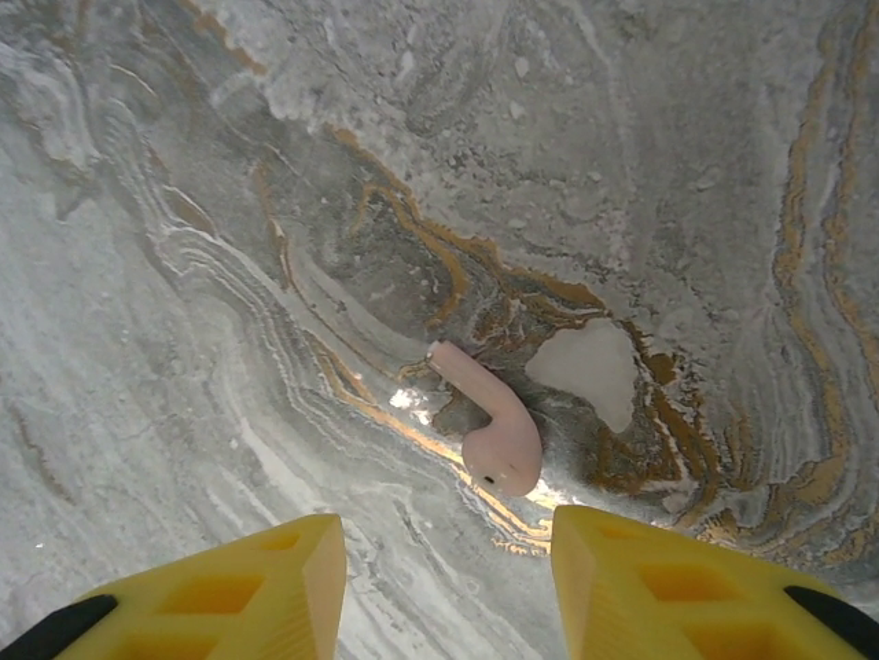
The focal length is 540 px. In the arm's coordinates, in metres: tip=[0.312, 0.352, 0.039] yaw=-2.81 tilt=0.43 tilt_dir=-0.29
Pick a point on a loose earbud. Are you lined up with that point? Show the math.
Loose earbud: at (493, 429)
Spot straight below the gripper: (481, 479)
Gap right in the image ≈ 0.004 m
Gap up in the image ≈ 0.015 m
Image right, in the arm's axes = (cos(yaw), sin(yaw)) = (cos(-2.81), sin(-2.81)) = (-0.946, -0.326)
Image up, in the arm's axes = (-sin(yaw), cos(yaw)) = (0.326, -0.946)
Move = gap right * image right + gap up * image up = 0.004 * (-0.946, -0.326) + 0.015 * (0.326, -0.946) = (0.001, -0.015) m
Target = tip + move = (0.312, 0.352) + (0.001, -0.015) = (0.313, 0.337) m
Length of the move = sqrt(0.001^2 + (-0.015)^2) = 0.015 m
Lined up (within 0.02 m)? 0.015 < 0.02, so yes
